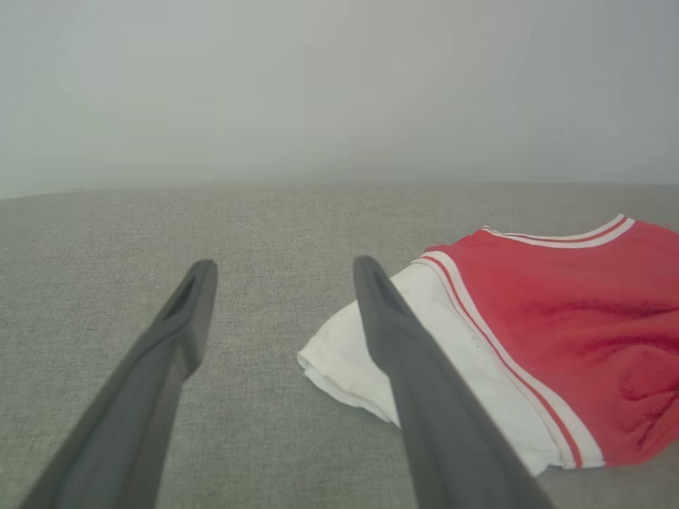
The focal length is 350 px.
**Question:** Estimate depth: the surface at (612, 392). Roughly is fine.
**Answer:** 19 centimetres

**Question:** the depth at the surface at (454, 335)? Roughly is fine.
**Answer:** 23 centimetres

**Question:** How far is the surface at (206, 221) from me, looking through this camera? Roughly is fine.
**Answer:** 30 centimetres

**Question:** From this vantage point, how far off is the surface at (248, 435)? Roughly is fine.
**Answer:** 17 centimetres

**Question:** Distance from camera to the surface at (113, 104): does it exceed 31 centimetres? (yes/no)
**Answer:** yes

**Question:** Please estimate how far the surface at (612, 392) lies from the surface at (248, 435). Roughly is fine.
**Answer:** 19 centimetres

